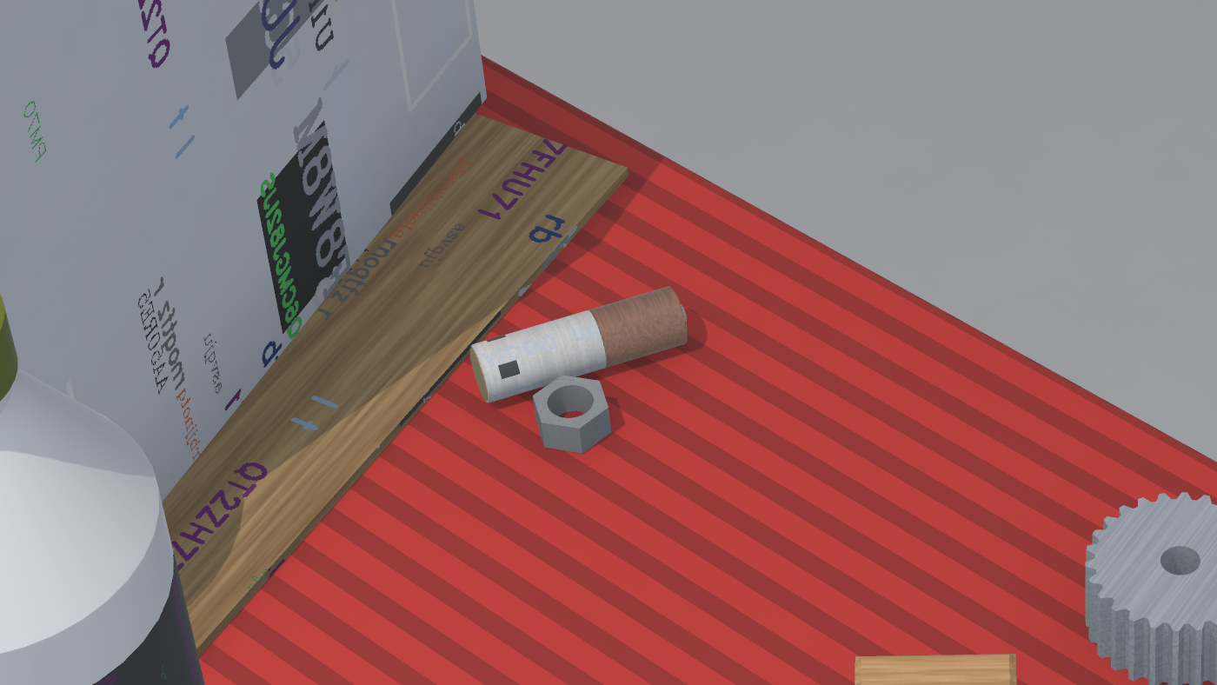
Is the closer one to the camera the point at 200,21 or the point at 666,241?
the point at 200,21

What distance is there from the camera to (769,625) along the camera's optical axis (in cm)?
89.5

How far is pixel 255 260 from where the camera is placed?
3.090ft

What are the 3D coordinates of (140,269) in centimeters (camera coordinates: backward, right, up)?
(-89.6, -10.4, 1.6)

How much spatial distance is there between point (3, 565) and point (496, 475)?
21.5cm

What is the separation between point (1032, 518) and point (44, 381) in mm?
223

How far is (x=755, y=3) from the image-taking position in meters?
2.248

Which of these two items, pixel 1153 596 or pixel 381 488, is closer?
pixel 1153 596

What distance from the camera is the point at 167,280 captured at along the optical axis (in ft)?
2.978

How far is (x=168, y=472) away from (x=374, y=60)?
113mm

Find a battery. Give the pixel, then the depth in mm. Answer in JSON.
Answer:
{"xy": [579, 343], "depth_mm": 947}

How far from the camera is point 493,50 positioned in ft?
7.342

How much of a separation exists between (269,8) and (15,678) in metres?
0.220

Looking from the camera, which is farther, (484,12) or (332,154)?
(484,12)

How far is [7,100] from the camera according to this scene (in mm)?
828

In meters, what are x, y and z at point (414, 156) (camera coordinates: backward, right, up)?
(-1.000, -0.048, 0.046)

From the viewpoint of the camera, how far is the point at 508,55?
223.4cm

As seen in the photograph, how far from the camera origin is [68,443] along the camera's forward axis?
749mm
